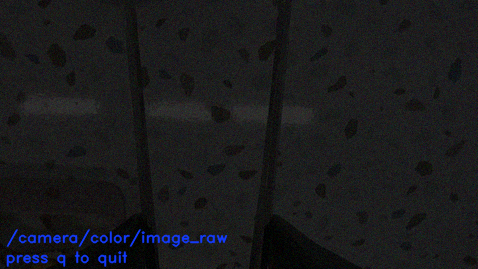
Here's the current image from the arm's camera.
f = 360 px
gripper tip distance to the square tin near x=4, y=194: 25 cm
